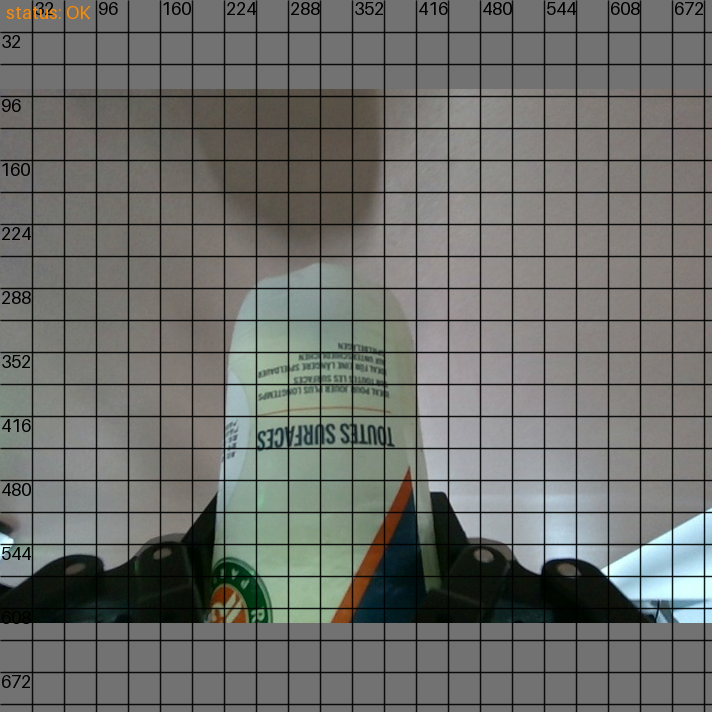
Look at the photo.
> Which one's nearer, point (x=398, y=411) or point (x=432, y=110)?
Point (x=398, y=411)
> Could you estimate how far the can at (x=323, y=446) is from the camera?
4.7 in
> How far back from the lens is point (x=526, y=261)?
9.2 in
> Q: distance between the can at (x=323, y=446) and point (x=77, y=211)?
7.2 in
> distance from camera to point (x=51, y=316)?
10.5 in
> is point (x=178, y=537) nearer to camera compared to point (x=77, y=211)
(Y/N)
Y
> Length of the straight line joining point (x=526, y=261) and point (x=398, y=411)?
5.6 in
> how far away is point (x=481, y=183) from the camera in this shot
7.7 in
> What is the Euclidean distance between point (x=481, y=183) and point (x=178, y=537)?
7.4 in
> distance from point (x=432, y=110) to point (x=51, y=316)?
9.9 in
